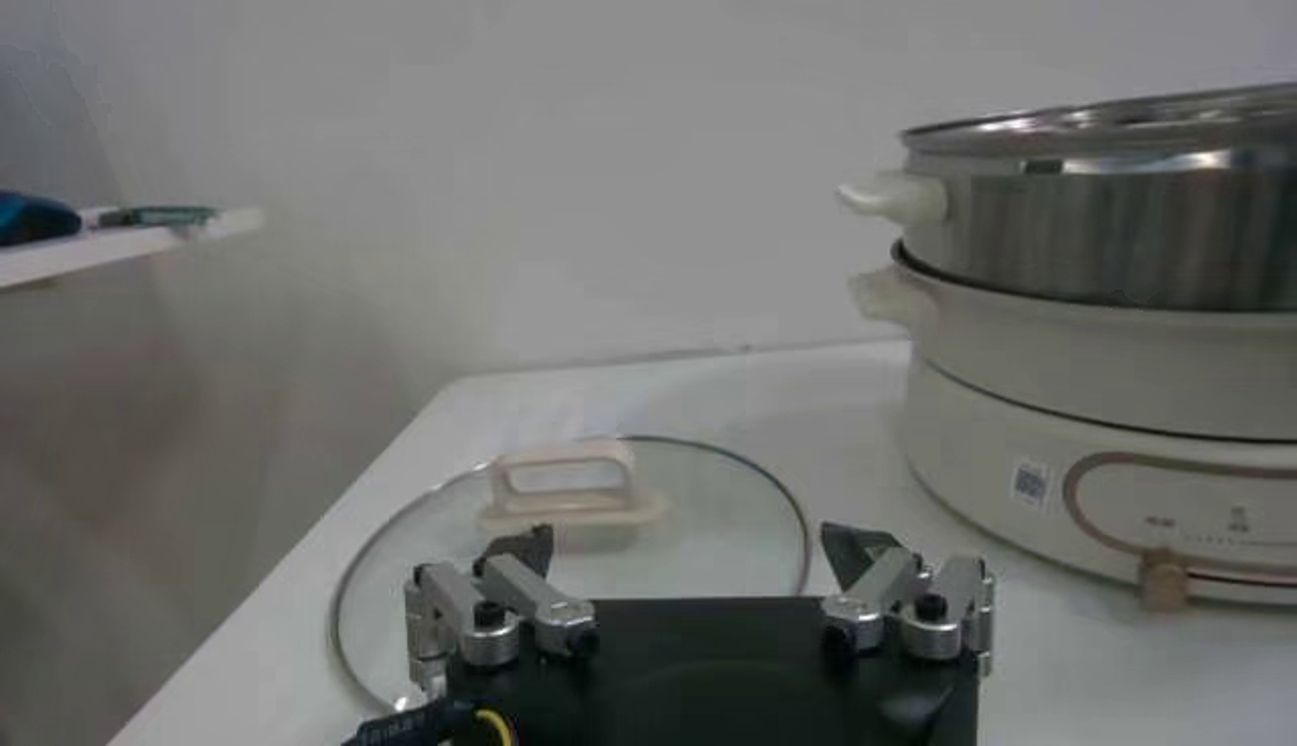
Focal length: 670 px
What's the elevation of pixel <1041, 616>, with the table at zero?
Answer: It's 0.0 centimeters up.
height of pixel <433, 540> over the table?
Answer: It's 0.0 centimeters up.
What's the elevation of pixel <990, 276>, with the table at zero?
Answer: Its height is 15.3 centimeters.
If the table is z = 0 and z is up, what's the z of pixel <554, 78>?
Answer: It's 28.8 centimeters up.
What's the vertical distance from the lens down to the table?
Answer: It's 24.2 centimeters up.
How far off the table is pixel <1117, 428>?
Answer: It's 9.2 centimeters up.
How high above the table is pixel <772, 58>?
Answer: It's 28.2 centimeters up.
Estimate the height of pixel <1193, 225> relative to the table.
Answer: It's 18.2 centimeters up.
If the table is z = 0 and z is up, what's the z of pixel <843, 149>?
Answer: Its height is 19.4 centimeters.
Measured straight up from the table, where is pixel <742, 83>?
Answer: It's 26.3 centimeters up.
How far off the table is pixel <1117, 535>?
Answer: Its height is 4.0 centimeters.
